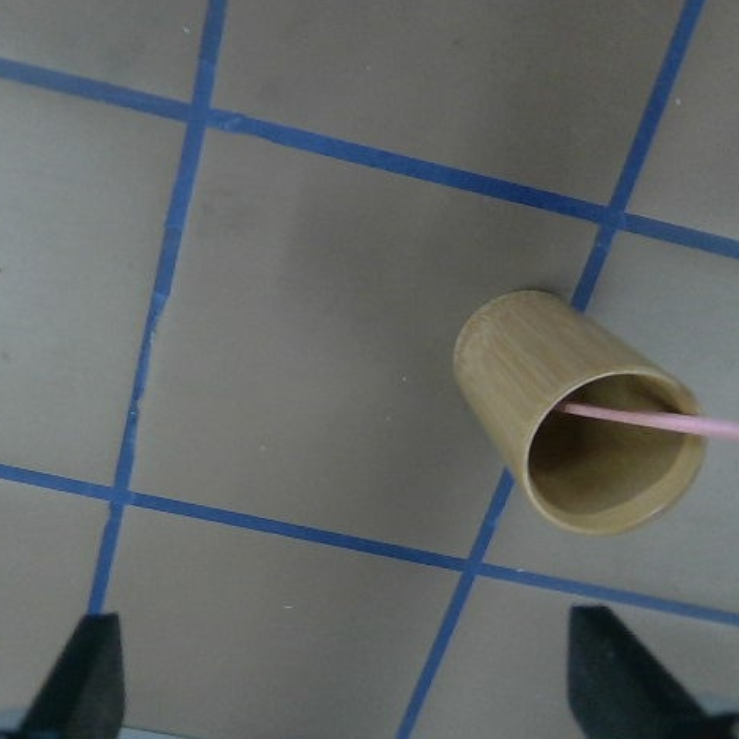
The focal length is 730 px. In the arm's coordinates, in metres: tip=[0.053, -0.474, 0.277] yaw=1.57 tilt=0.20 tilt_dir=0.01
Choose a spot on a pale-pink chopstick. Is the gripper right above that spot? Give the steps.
Pale-pink chopstick: at (687, 423)
Going straight down, the gripper lands at: (305, 324)
Offset right in the image ≈ 0.161 m
Offset up in the image ≈ -0.017 m
Image right, in the arm's axes = (cos(yaw), sin(yaw)) = (cos(1.57), sin(1.57)) = (0.001, 1.000)
Image up, in the arm's axes = (-sin(yaw), cos(yaw)) = (-1.000, 0.001)
Move = offset right × image right + offset up × image up = 0.161 × (0.001, 1.000) + (-0.017) × (-1.000, 0.001) = (0.017, 0.161) m
New position = tip + move = (0.053, -0.474) + (0.017, 0.161) = (0.070, -0.313) m
Distance to move = √(0.017² + 0.161²) = 0.162 m
Lined up (within 0.02 m)? 0.162 ≥ 0.02, so no
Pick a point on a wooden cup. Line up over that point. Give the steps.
Wooden cup: at (600, 477)
Going straight down, the gripper lands at: (305, 324)
Offset right in the image ≈ 0.143 m
Offset up in the image ≈ -0.060 m
Image right, in the arm's axes = (cos(yaw), sin(yaw)) = (cos(1.57), sin(1.57)) = (0.001, 1.000)
Image up, in the arm's axes = (-sin(yaw), cos(yaw)) = (-1.000, 0.001)
Move = offset right × image right + offset up × image up = 0.143 × (0.001, 1.000) + (-0.060) × (-1.000, 0.001) = (0.060, 0.143) m
New position = tip + move = (0.053, -0.474) + (0.060, 0.143) = (0.113, -0.331) m
Distance to move = √(0.060² + 0.143²) = 0.155 m
Lined up before moving (within 0.02 m)? 0.155 ≥ 0.02, so no
